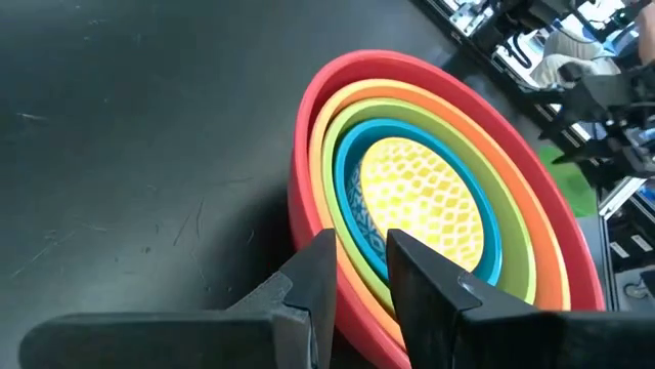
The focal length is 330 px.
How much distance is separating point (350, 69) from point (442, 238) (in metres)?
0.147

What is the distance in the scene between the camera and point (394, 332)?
15.6 cm

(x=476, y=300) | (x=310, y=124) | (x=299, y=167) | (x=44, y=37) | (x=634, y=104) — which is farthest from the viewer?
(x=634, y=104)

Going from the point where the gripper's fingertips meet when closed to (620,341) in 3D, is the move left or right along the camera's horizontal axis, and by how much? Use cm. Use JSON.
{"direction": "right", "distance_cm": 2.1}

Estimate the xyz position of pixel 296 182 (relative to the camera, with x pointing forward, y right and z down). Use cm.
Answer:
(16.4, -1.7, -0.3)

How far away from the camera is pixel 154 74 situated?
28.4 centimetres

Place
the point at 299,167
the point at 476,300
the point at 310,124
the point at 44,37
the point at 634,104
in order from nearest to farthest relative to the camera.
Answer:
the point at 476,300, the point at 299,167, the point at 310,124, the point at 44,37, the point at 634,104

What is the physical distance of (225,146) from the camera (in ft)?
0.930

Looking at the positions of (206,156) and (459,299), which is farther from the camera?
(206,156)

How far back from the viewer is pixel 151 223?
0.740 feet

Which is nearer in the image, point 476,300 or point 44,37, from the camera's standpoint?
point 476,300

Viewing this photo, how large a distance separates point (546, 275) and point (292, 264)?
0.249 meters

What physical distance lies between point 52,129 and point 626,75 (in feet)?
1.984

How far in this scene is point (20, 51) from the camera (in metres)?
0.239

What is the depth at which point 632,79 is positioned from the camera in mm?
413

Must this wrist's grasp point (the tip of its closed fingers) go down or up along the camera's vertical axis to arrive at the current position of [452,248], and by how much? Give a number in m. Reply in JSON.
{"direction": "down", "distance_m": 0.028}

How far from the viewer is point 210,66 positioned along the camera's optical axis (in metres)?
0.319

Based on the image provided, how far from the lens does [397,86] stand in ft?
0.868

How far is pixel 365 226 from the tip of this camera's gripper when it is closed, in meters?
0.106

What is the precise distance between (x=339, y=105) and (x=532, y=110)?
61.2 cm

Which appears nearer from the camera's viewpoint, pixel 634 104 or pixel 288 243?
pixel 288 243

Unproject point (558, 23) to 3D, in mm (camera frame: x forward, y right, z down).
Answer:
(580, 404, -292)

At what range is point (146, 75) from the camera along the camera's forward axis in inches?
11.01

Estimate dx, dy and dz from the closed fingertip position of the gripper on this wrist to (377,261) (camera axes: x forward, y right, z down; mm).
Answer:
(90, 18, 25)

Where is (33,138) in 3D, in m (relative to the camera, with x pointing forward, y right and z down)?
(0.215, -0.195, -0.032)

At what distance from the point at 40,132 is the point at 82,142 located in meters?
0.024

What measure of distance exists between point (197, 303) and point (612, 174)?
0.800 metres
